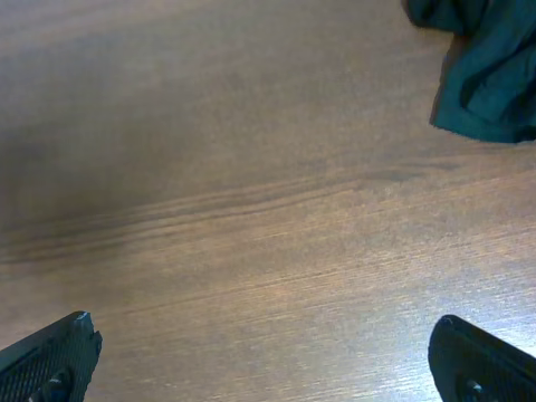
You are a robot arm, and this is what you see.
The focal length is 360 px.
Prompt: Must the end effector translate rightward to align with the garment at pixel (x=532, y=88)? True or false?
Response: true

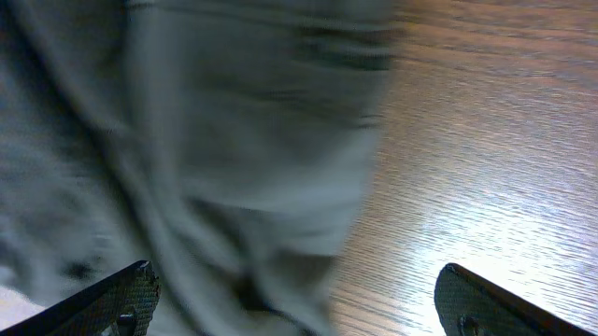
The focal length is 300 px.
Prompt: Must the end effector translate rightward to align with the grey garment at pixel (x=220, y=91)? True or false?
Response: false

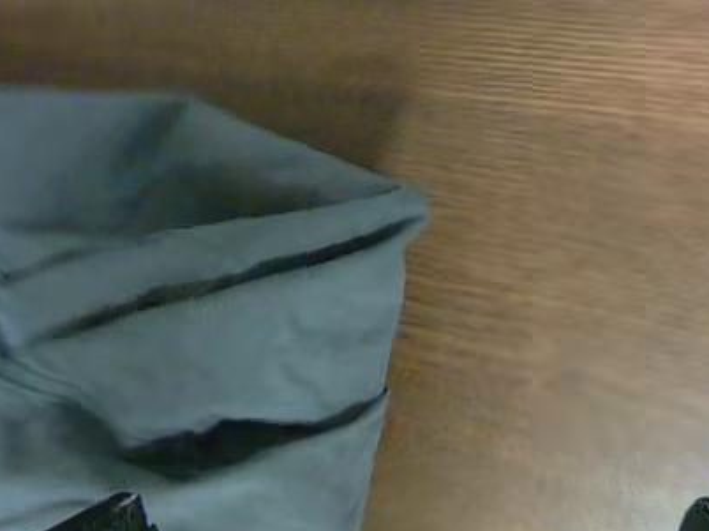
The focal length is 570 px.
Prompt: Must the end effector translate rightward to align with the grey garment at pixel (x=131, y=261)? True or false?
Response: false

